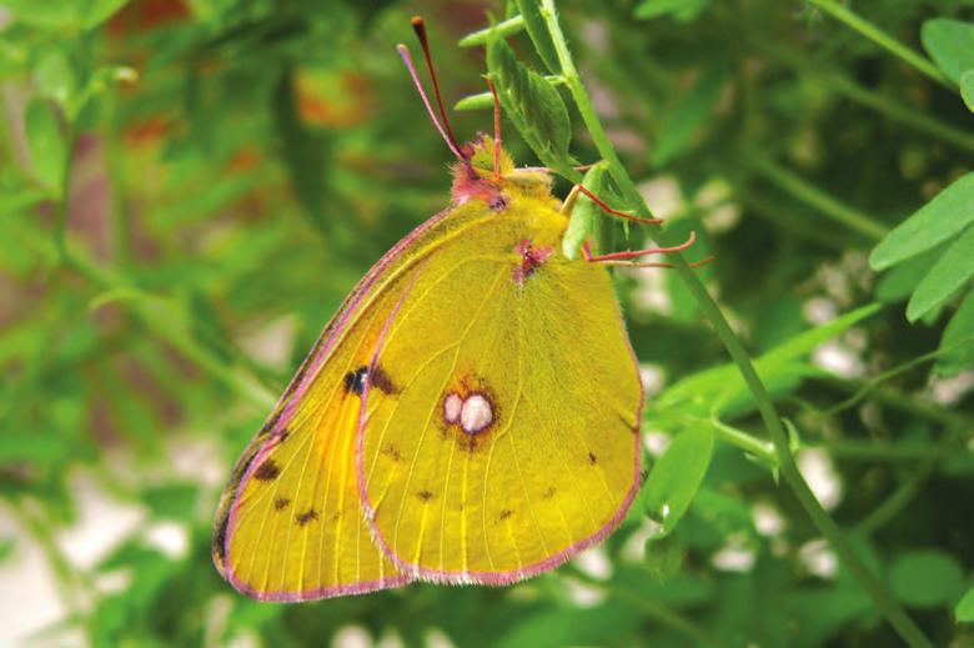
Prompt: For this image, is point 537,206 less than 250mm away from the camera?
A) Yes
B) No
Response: A

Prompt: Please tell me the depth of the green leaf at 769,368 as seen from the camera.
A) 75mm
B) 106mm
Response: B

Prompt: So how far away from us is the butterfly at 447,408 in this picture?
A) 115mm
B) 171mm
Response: A

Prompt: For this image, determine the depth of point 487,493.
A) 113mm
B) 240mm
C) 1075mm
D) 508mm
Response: A

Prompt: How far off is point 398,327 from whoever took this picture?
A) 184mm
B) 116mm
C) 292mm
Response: B

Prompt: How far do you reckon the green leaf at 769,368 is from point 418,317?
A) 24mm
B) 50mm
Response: A

